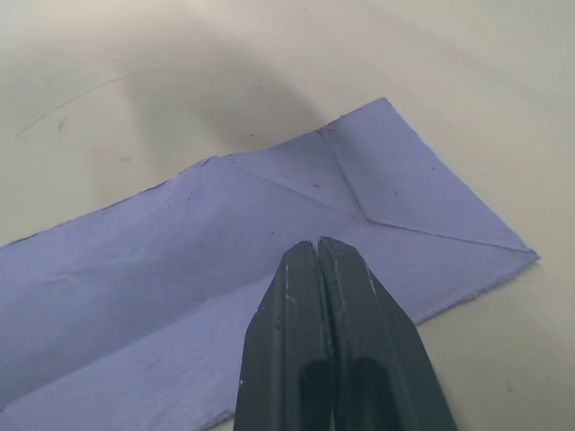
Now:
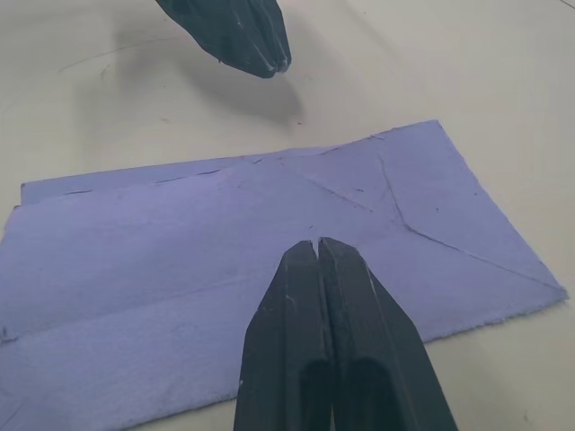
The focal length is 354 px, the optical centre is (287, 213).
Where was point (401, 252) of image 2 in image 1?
[365, 243]
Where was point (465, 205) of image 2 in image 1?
[428, 181]
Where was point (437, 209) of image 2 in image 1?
[398, 191]
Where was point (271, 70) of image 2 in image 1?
moved
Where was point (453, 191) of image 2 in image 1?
[414, 169]
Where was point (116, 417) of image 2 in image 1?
out of view
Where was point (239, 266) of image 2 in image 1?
[206, 288]
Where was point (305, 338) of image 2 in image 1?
on the gripper
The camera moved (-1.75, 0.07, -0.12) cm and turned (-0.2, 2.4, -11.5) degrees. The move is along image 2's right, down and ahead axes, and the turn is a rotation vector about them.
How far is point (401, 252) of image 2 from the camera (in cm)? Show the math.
Match in image 1: (365, 243)
Lens distortion: small
Corrected for the turn = (365, 243) rotated by (0.2, -2.4, 11.5) degrees = (342, 255)
Parallax in x = 342 - 401 = -59 px
Pixels from centre = 342 - 287 = 55 px
Depth = (focal length · move right - pixels from centre · move ahead) / parallax = (354 · (-1.75) - 55 · (-0.12)) / (-59) = (-619.5 - (-6.6)) / (-59) = -612.9 / (-59) = 10.4 cm
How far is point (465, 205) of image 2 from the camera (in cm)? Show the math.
Match in image 1: (428, 181)
Lens distortion: small
Corrected for the turn = (428, 181) rotated by (0.2, -2.4, 11.5) degrees = (415, 207)
Parallax in x = 415 - 465 = -50 px
Pixels from centre = 415 - 287 = 128 px
Depth = (focal length · move right - pixels from centre · move ahead) / parallax = (354 · (-1.75) - 128 · (-0.12)) / (-50) = (-619.5 - (-15.36)) / (-50) = -604.14 / (-50) = 12.1 cm
